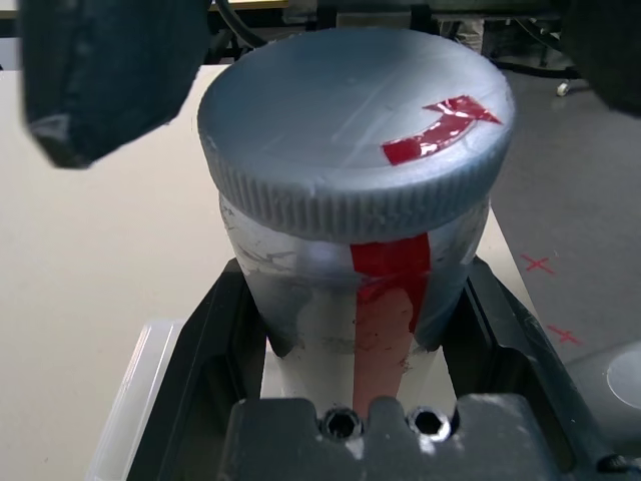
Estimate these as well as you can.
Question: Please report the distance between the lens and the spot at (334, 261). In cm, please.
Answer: ~7.1 cm

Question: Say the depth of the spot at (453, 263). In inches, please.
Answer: ~3.1 in

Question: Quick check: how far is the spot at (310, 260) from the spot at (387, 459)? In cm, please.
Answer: ~3.5 cm

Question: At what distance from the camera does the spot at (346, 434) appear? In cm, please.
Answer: ~6.9 cm

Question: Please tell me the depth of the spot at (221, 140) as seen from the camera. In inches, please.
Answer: ~2.7 in

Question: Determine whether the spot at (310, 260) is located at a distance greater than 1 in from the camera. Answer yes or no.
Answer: yes

